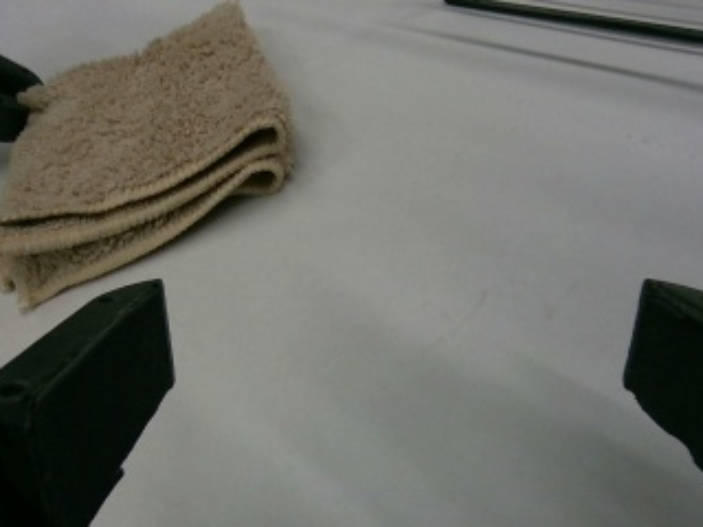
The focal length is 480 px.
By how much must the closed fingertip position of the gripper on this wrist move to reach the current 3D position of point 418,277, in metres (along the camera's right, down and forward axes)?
(0.012, -0.002, 0.037)

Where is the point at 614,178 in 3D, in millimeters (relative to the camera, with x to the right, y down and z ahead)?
(85, -27, 154)

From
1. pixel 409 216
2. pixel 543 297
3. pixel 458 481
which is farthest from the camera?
pixel 409 216

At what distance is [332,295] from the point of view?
0.502ft

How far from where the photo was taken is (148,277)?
17.6 centimetres

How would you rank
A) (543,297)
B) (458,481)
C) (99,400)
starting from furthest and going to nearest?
(543,297) → (458,481) → (99,400)

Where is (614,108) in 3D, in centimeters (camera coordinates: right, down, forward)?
(9.5, -5.6, 17.1)

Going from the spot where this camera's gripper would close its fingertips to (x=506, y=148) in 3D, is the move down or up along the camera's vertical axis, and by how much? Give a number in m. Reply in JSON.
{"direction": "up", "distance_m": 0.048}

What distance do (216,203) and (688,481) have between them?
0.170 m

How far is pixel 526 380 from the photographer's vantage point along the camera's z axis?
0.407 ft

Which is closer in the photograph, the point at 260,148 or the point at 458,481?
the point at 458,481

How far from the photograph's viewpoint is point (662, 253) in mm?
135

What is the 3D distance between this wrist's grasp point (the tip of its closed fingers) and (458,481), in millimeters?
49

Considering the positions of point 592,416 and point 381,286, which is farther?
point 381,286

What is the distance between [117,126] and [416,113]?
0.428 ft

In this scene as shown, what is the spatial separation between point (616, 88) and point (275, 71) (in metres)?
0.152

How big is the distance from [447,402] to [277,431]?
0.153ft

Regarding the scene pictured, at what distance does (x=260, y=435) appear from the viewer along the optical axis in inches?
5.20

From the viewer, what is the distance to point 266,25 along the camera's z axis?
0.266m

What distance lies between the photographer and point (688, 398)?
76 millimetres

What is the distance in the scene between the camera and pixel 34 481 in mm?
56

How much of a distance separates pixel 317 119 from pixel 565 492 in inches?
6.45

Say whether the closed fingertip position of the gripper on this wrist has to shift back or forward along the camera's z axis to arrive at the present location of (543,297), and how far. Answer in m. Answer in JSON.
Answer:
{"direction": "forward", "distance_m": 0.024}

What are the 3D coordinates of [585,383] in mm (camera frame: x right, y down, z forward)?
(59, 30, 120)

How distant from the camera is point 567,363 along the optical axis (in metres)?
0.124

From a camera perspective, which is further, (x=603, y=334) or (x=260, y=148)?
(x=260, y=148)
